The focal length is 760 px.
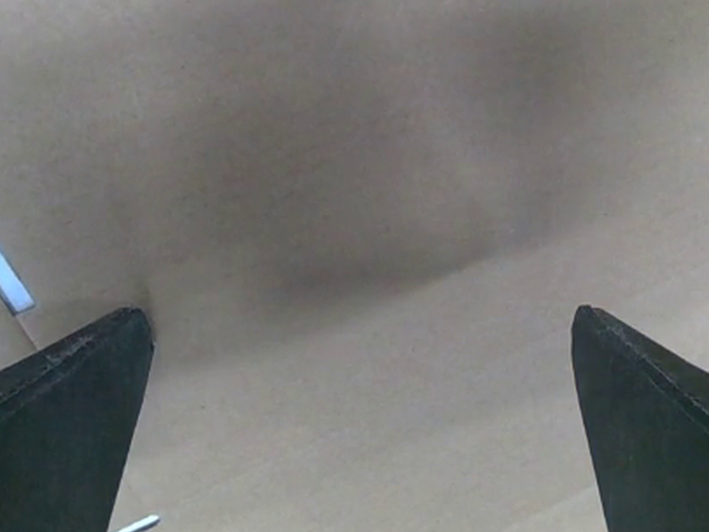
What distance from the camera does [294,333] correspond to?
0.545 ft

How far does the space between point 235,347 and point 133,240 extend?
33 mm

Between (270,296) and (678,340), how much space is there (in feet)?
0.37

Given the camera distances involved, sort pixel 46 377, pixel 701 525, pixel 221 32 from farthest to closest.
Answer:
pixel 221 32 → pixel 46 377 → pixel 701 525

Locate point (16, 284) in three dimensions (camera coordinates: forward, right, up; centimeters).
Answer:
(14.5, -6.3, -0.3)

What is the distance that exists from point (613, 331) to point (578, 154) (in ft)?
0.17

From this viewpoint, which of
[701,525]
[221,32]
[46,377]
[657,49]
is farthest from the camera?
[657,49]

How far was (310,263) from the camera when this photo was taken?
0.523ft

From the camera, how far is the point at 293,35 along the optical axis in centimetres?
13.6

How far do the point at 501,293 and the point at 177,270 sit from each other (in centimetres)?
7.3

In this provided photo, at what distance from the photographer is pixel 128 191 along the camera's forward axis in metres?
0.14

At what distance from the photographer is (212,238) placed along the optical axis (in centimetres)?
15.1

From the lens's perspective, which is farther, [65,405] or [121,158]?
[121,158]

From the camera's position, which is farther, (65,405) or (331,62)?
(331,62)

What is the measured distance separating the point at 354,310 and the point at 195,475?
53 millimetres

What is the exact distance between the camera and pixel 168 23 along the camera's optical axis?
0.13m

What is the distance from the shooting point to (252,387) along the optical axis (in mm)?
170

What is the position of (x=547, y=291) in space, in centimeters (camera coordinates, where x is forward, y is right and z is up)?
(17.9, 4.6, -0.6)

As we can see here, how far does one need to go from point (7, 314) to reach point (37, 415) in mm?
50

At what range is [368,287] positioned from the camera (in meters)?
0.17

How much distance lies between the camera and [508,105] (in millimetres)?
154

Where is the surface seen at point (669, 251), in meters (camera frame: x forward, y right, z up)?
(0.184, 0.078, 0.004)

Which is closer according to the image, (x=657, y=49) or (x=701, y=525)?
(x=701, y=525)
